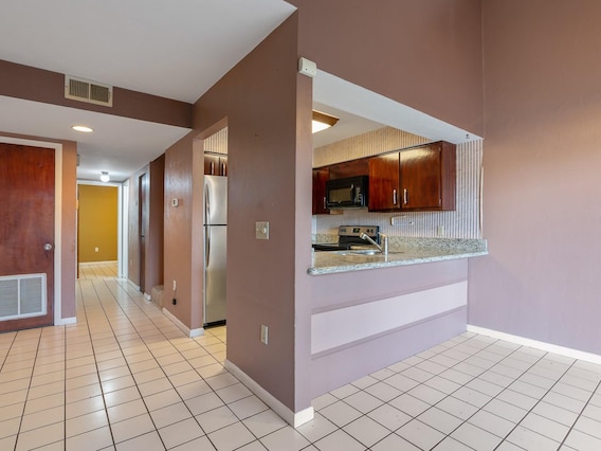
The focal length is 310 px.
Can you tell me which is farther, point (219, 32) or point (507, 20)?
point (507, 20)

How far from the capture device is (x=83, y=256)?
8.32m

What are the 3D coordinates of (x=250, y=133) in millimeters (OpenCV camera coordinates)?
(-362, -662, 2247)

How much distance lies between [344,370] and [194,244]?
6.42 ft

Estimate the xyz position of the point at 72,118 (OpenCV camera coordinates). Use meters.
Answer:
(-2.08, -0.98, 2.86)

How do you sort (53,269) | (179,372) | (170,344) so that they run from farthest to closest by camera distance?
(53,269)
(170,344)
(179,372)

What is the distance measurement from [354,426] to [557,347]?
2.25 metres

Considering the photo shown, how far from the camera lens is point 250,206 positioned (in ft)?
7.35

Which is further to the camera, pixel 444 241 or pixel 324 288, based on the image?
pixel 444 241

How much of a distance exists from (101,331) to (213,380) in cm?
185

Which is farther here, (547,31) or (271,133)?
(547,31)

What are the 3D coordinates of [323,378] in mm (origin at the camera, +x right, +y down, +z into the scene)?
(156, 1036, 2089)

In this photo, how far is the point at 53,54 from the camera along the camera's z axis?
2265mm

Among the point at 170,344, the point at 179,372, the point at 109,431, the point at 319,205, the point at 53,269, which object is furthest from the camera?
the point at 319,205

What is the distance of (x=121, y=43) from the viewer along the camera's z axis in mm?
2150

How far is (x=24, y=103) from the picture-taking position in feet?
8.17

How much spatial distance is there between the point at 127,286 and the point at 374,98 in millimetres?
5612

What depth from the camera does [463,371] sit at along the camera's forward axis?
7.93 ft

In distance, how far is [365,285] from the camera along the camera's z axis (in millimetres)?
2277

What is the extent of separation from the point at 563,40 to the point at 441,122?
4.37ft

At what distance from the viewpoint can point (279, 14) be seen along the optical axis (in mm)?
1817

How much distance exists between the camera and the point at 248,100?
2.28m

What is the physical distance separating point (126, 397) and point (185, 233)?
170cm
